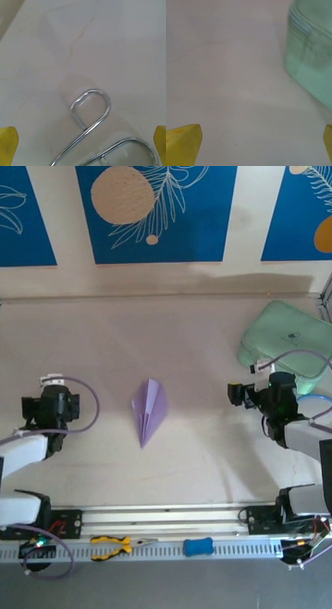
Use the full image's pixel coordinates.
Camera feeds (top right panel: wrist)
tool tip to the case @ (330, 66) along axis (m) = 0.056
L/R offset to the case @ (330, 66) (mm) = 66 right
